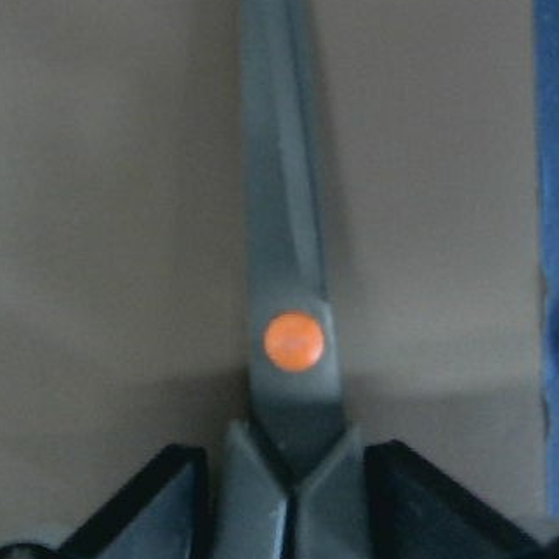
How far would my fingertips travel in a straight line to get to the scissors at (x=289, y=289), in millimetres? 45 mm.
